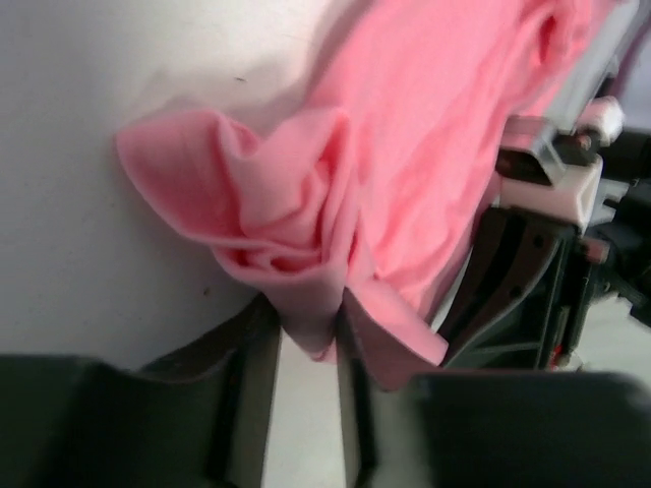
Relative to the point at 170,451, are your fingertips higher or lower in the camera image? higher
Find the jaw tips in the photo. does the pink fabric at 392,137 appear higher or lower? higher
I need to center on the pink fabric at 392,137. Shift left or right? right
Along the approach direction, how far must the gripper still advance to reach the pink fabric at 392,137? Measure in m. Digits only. 0.061
